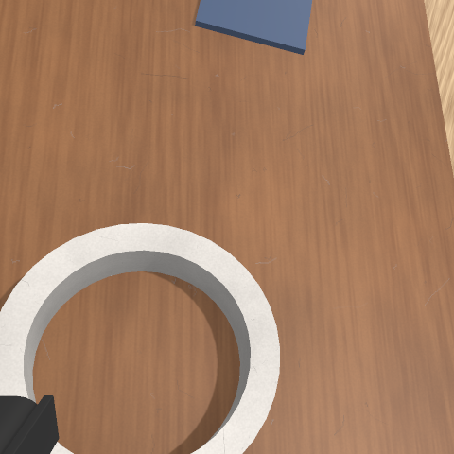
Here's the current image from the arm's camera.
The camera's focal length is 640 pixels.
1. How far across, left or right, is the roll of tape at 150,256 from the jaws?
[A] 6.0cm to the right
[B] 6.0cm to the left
B
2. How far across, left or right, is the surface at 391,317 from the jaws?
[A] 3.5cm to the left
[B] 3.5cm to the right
B
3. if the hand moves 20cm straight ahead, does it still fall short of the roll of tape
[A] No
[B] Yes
A
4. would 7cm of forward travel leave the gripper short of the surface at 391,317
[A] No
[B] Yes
B
